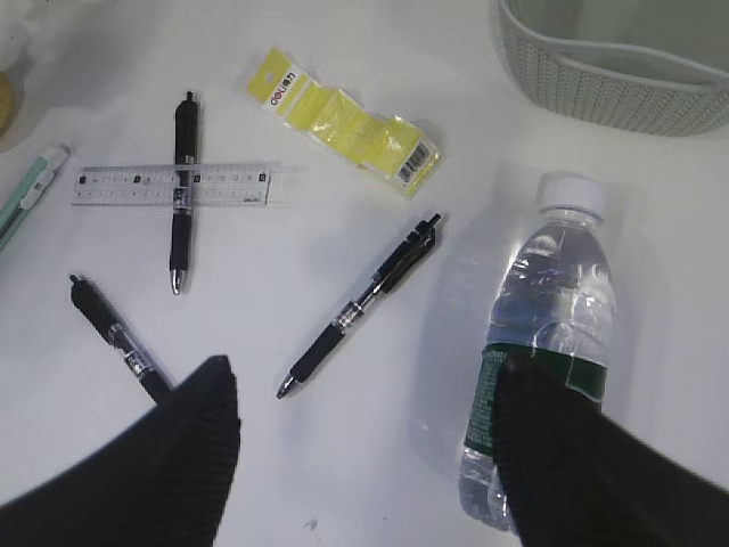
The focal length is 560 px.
### Which of the ruler near 172,186 or the basket near 604,86 is the shorter distance from the camera?
The basket

### the camera and the spot at 674,319 more than 17cm apart?
Yes

### Which is further off, the spot at 390,382 or the spot at 25,258?
The spot at 25,258

### what's the real distance the spot at 707,220 to the ruler near 172,186
33.4cm

### 20cm — is the spot at 707,220 closer than that to the camera?
No

